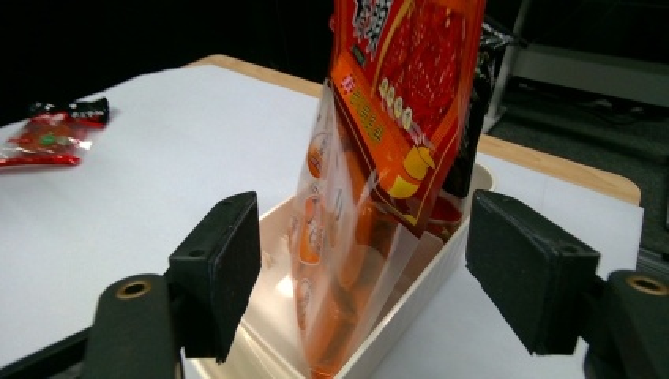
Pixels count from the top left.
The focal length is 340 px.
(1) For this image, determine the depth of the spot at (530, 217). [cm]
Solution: Its depth is about 8.1 centimetres.
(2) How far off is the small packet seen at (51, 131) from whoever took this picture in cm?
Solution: 47.3 centimetres from the camera.
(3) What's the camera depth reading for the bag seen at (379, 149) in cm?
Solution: 15.4 centimetres or so.
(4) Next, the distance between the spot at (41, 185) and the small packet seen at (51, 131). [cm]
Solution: ~10.4 centimetres
